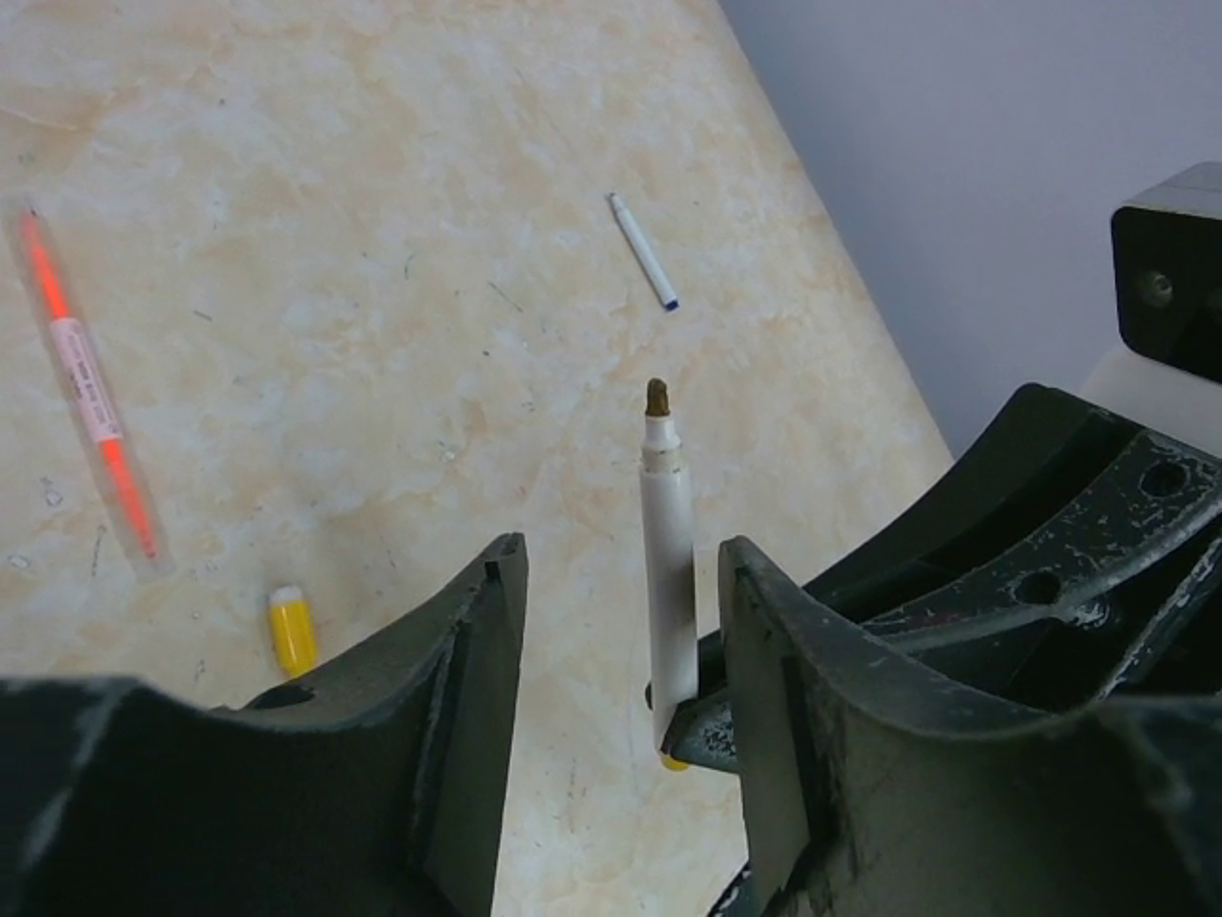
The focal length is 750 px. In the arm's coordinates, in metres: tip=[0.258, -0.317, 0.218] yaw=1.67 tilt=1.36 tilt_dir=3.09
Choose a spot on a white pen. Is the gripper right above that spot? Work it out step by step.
White pen: at (663, 469)
Spot straight below the gripper: (625, 555)
Offset right in the image: about -0.009 m, after correcting for the viewing angle (in raw pixels, the point is right of the landing spot)
Offset up in the image: about 0.008 m
Image right, in the arm's axes = (cos(yaw), sin(yaw)) = (cos(1.67), sin(1.67)) = (-0.099, 0.995)
Image up, in the arm's axes = (-sin(yaw), cos(yaw)) = (-0.995, -0.099)
Move = offset right * image right + offset up * image up = -0.009 * (-0.099, 0.995) + 0.008 * (-0.995, -0.099) = (-0.007, -0.010) m
Goal = tip + move = (0.258, -0.317) + (-0.007, -0.010) = (0.251, -0.327) m
Length of the move = sqrt((-0.007)^2 + (-0.010)^2) = 0.012 m
Lined up (within 0.02 m)? 0.012 < 0.02, so yes
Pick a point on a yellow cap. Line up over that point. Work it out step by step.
Yellow cap: at (291, 621)
Spot straight below the gripper: (625, 555)
Offset right in the image: about -0.024 m
Offset up in the image: about 0.018 m, after correcting for the viewing angle (in raw pixels, the point is below the landing spot)
Image right, in the arm's axes = (cos(yaw), sin(yaw)) = (cos(1.67), sin(1.67)) = (-0.099, 0.995)
Image up, in the arm's axes = (-sin(yaw), cos(yaw)) = (-0.995, -0.099)
Move = offset right * image right + offset up * image up = -0.024 * (-0.099, 0.995) + 0.018 * (-0.995, -0.099) = (-0.016, -0.026) m
Goal = tip + move = (0.258, -0.317) + (-0.016, -0.026) = (0.242, -0.343) m
Length of the move = sqrt((-0.016)^2 + (-0.026)^2) = 0.031 m
Lined up to begin with (within 0.02 m)? 0.031 >= 0.02, so no
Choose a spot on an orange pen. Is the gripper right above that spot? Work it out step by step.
Orange pen: at (69, 339)
Spot straight below the gripper: (625, 555)
Offset right in the image: about -0.121 m
Offset up in the image: about 0.108 m
Image right, in the arm's axes = (cos(yaw), sin(yaw)) = (cos(1.67), sin(1.67)) = (-0.099, 0.995)
Image up, in the arm's axes = (-sin(yaw), cos(yaw)) = (-0.995, -0.099)
Move = offset right * image right + offset up * image up = -0.121 * (-0.099, 0.995) + 0.108 * (-0.995, -0.099) = (-0.095, -0.131) m
Goal = tip + move = (0.258, -0.317) + (-0.095, -0.131) = (0.163, -0.448) m
Length of the move = sqrt((-0.095)^2 + (-0.131)^2) = 0.162 m
Lined up (within 0.02 m)? 0.162 >= 0.02, so no
